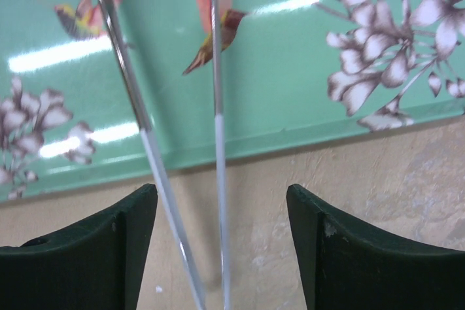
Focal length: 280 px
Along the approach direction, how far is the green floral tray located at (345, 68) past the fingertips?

~99 mm

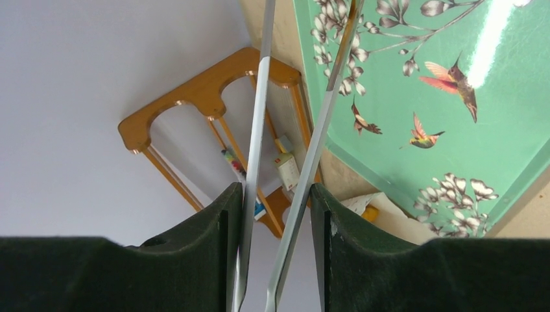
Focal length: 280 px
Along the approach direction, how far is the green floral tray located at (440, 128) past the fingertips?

~133 mm

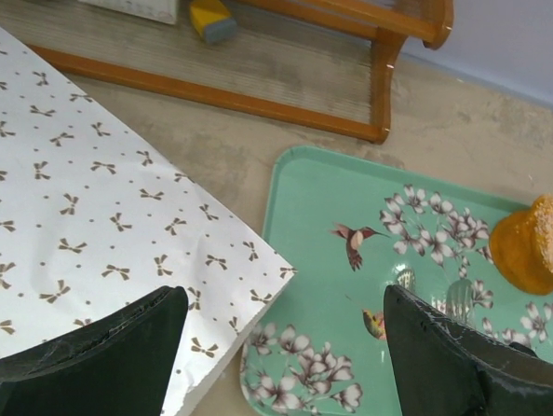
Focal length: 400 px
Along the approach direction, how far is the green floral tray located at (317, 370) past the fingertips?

~88 mm

